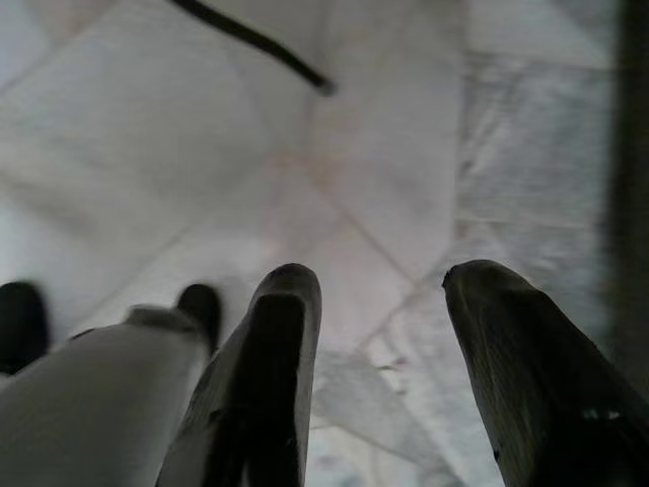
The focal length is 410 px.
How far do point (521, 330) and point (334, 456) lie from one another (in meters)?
0.635

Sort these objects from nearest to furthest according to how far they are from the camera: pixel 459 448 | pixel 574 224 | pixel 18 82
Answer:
pixel 18 82 < pixel 459 448 < pixel 574 224

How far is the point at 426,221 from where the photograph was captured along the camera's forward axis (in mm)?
664

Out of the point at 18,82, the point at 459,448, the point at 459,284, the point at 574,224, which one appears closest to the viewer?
the point at 459,284

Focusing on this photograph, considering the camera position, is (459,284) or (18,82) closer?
(459,284)

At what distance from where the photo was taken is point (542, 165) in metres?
0.755

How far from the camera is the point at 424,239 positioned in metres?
0.662

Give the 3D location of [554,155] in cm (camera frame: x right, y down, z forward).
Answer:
(43.3, -15.4, 77.2)

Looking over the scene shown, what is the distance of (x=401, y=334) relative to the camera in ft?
2.147

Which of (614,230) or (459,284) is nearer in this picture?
(459,284)

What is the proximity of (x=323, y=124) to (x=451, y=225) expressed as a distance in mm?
264

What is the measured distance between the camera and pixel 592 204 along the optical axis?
795mm

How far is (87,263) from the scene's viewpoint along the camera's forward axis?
1.930 feet

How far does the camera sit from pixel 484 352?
0.263 feet

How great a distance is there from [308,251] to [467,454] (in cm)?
41.9

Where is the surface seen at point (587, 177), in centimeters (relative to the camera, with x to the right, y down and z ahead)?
(51.3, -11.8, 79.7)

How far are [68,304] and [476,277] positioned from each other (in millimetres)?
639

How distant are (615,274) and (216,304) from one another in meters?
0.754

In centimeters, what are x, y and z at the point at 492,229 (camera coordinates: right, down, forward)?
(28.3, -1.3, 69.1)

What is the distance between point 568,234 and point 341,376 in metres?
0.500

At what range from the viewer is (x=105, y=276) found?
59.0cm

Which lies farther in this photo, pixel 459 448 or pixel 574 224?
pixel 574 224

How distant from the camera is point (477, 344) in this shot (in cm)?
8.4
